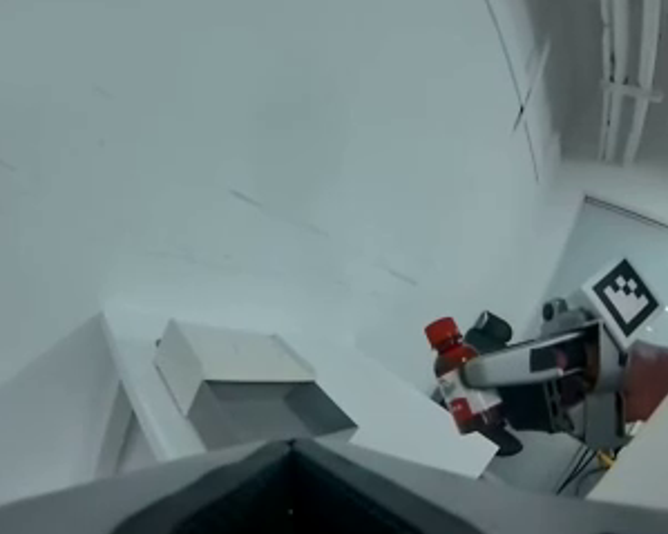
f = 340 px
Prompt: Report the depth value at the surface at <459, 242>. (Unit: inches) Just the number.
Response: 58

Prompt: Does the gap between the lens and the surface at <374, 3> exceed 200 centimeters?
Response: No

